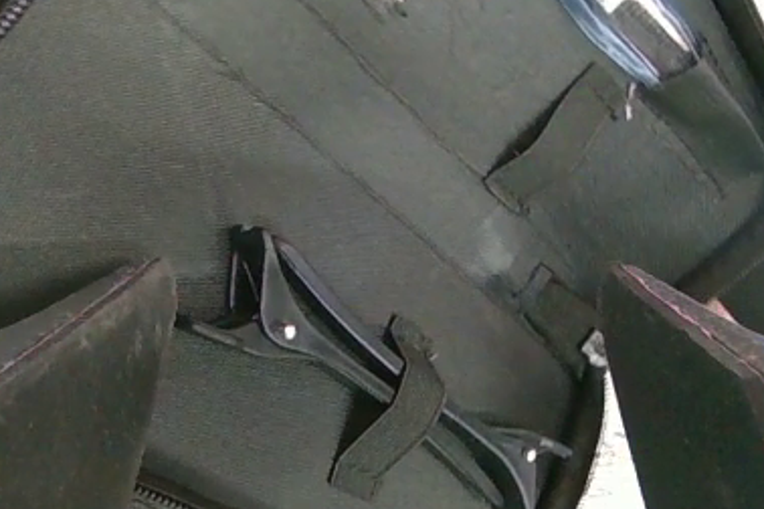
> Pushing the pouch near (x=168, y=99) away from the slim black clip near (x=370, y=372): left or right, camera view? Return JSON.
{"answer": "left"}
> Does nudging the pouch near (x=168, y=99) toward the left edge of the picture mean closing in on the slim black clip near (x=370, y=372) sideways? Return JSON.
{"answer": "no"}
